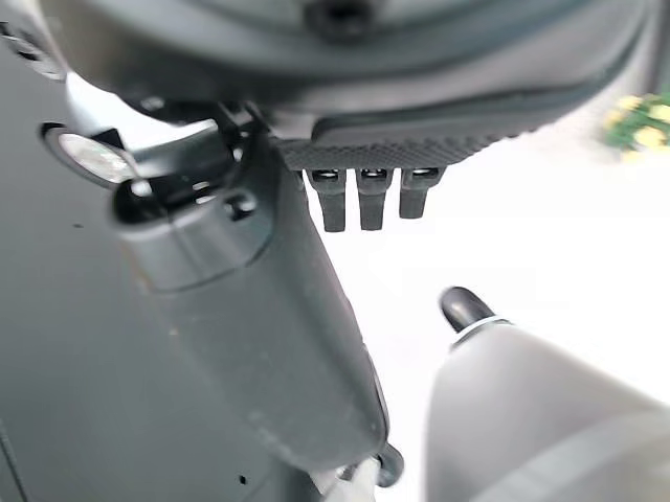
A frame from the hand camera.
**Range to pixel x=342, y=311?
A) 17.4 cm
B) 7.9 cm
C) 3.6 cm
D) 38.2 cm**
B)

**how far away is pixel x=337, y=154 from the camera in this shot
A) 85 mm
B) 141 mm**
A)

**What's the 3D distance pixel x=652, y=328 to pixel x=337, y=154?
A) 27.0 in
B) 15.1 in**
A)

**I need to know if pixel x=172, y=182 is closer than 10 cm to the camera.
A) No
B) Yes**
B)

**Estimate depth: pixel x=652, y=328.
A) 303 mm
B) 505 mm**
B)

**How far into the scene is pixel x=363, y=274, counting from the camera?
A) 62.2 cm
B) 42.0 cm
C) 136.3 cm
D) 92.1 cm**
A)

